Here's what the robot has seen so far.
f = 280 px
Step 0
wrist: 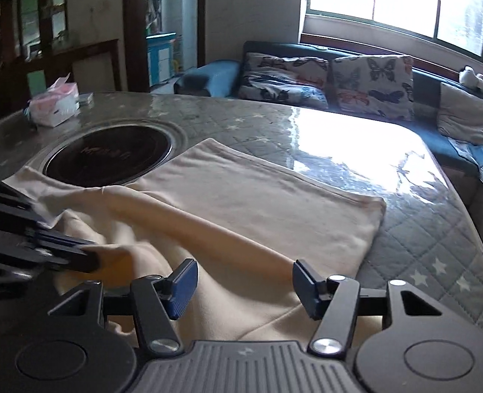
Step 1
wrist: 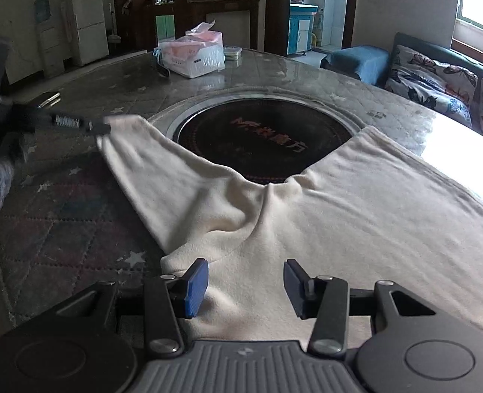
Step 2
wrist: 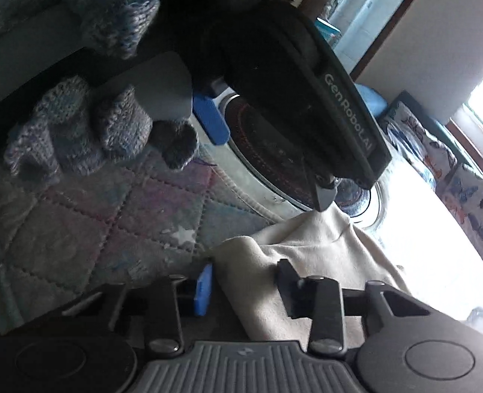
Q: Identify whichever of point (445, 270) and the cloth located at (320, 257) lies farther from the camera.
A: point (445, 270)
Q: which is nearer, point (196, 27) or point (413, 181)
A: point (196, 27)
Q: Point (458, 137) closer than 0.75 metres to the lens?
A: nope
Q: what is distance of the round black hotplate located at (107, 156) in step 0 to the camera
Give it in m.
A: approximately 0.44 metres
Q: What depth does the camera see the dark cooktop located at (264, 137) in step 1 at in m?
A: approximately 0.35 metres
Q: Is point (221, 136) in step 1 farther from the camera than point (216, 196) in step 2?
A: yep
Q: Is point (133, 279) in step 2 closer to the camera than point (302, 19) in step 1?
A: yep
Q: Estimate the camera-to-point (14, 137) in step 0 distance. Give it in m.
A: approximately 0.53 metres
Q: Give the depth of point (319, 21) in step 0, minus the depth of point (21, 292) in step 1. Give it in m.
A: 2.09 metres
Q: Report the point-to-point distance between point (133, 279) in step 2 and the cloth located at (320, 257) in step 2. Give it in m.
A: approximately 0.13 metres
